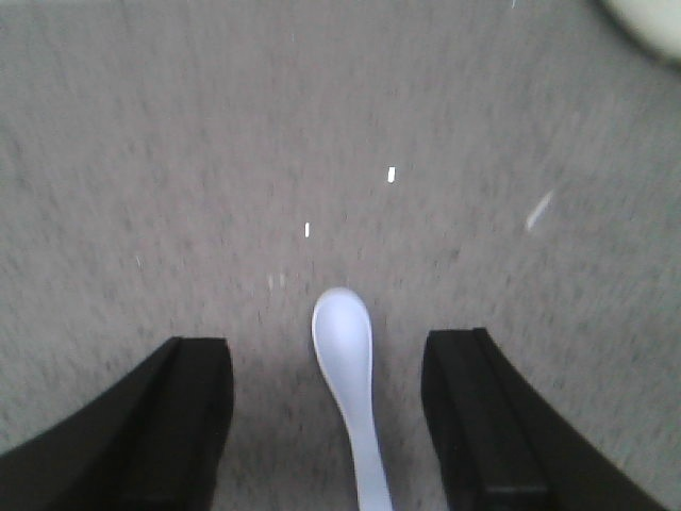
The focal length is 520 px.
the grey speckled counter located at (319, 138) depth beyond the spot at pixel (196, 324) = 3.2 inches.
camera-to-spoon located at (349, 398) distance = 11.8 inches.
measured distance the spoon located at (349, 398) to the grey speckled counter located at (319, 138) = 8.0 inches.
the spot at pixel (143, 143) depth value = 15.8 inches.
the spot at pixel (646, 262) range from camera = 14.8 inches.
